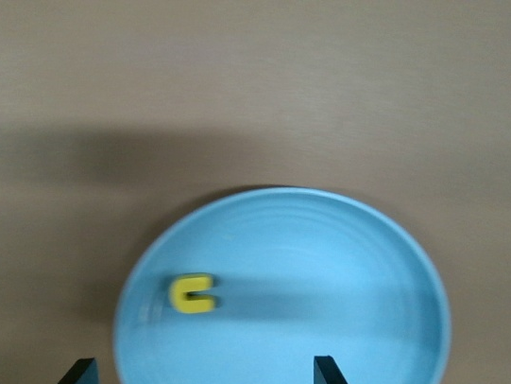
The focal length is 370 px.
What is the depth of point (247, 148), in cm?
20.8
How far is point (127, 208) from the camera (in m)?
0.218
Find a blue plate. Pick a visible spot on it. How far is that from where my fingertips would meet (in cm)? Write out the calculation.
Where the fingertips would meet: pixel (206, 361), depth ~ 16.4 cm
Blue plate: pixel (319, 276), depth ~ 22.4 cm
Forward = object depth - fingertip depth = 22.4 - 16.4 = 6.0 cm
Right of the fingertips ~ 6.5 cm
Down from the fingertips ~ -3.0 cm
Distance = sqrt(forward**2 + right**2 + down**2) = sqrt(6.0**2 + 6.5**2 + (-3.0)**2) = 9.3 cm
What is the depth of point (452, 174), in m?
0.211
